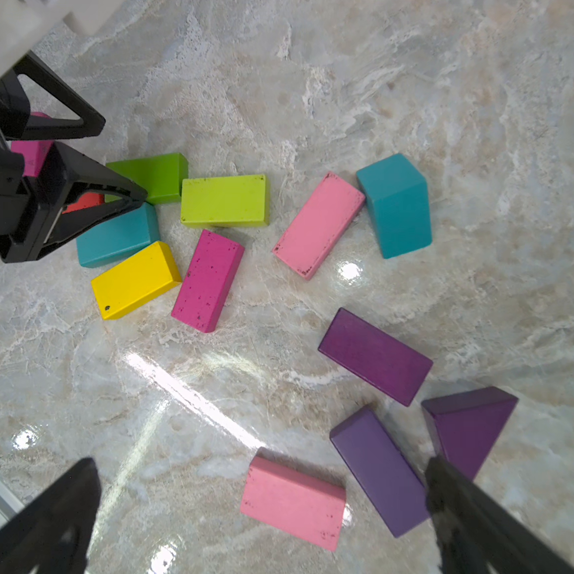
depth of the pink block:
19.9 cm
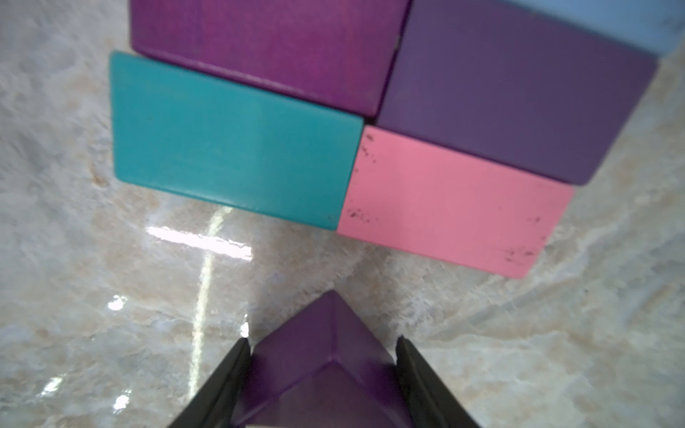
depth of the matt pink block:
6.8 cm
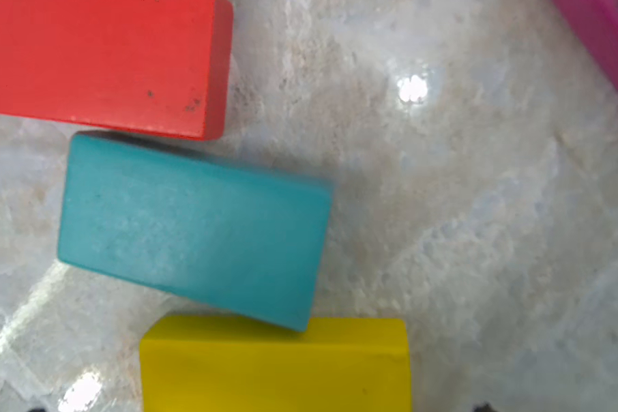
depth of the yellow block at pixel (277, 404):
10.1 cm
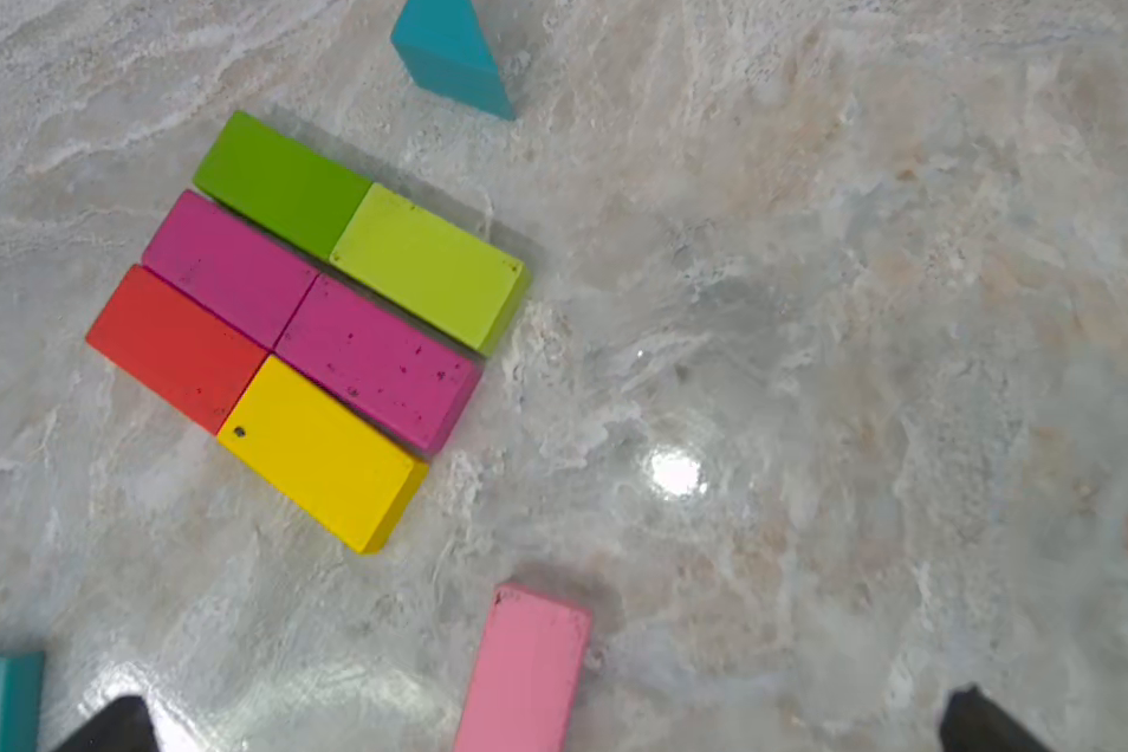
depth of the pink block:
22.2 cm
